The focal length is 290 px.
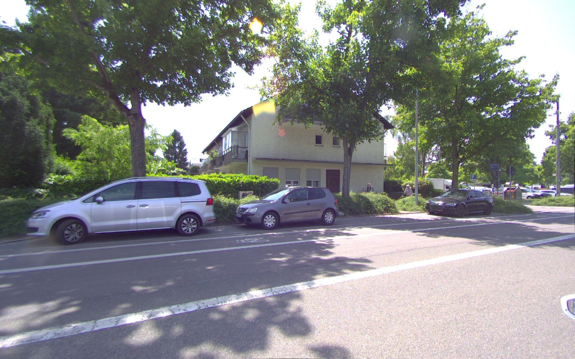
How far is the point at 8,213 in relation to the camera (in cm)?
865

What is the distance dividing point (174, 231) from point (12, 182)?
8.48 m

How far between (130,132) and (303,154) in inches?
564

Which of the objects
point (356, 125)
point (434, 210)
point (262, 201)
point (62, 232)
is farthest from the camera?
point (434, 210)

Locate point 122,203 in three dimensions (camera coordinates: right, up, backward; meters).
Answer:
(-4.55, -0.57, -8.00)

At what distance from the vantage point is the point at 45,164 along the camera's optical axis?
44.0 ft

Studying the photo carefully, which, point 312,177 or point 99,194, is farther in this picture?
point 312,177

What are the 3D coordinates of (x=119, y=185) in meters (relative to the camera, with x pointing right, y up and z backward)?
(-4.75, -0.10, -8.23)

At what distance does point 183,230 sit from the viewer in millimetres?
8763

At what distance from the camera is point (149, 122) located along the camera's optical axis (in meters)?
14.5

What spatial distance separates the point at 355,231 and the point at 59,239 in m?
8.19

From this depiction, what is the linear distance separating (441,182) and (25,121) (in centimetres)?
5645

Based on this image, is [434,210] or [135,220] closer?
[135,220]

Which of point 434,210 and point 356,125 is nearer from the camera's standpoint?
point 356,125

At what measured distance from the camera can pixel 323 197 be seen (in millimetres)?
11566

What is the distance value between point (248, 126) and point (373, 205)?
36.5 feet

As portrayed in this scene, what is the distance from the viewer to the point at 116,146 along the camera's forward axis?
44.7 ft

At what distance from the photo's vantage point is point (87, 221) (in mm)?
7638

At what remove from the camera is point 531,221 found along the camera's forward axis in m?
12.4

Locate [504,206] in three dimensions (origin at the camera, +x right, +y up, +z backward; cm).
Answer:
(1428, -158, -1961)

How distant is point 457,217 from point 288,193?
8479 millimetres

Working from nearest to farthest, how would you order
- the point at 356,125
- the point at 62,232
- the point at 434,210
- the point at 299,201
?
the point at 62,232
the point at 299,201
the point at 356,125
the point at 434,210

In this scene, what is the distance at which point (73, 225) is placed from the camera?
757cm
